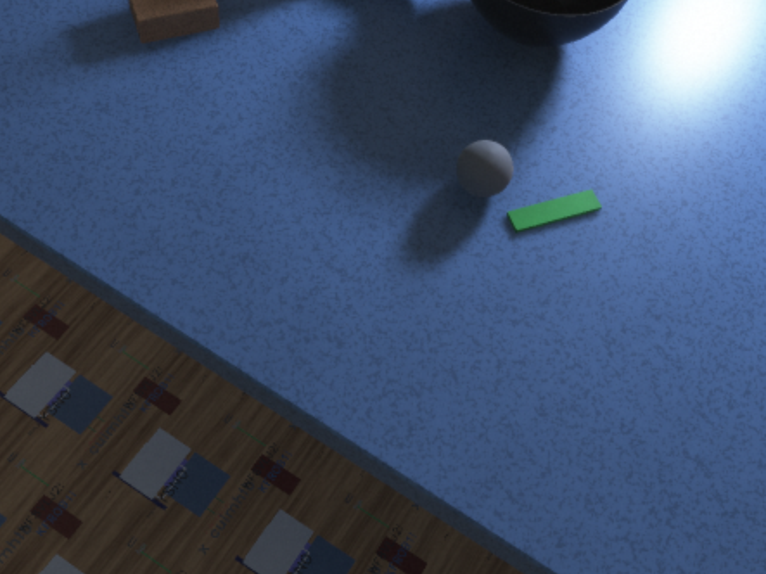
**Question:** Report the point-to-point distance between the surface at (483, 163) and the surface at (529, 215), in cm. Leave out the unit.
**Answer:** 5

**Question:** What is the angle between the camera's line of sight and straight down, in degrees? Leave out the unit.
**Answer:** 29

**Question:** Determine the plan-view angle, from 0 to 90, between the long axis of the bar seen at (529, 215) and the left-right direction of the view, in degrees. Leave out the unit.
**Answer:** 20

